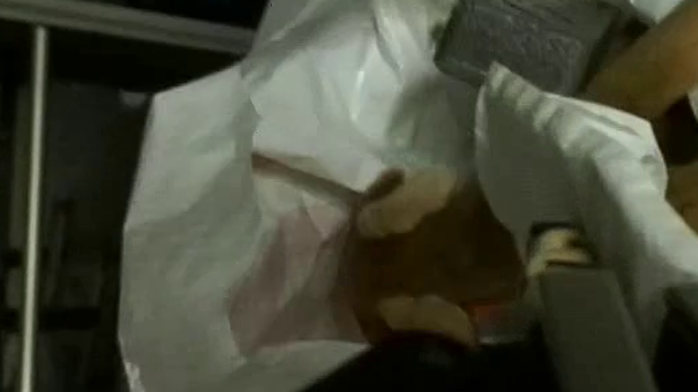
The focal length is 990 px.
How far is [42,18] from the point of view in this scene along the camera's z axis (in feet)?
6.381

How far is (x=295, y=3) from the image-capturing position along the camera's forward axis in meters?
0.725

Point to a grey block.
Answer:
(532, 33)

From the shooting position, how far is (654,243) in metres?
0.144

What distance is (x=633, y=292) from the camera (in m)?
0.145

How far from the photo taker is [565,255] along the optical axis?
154 millimetres
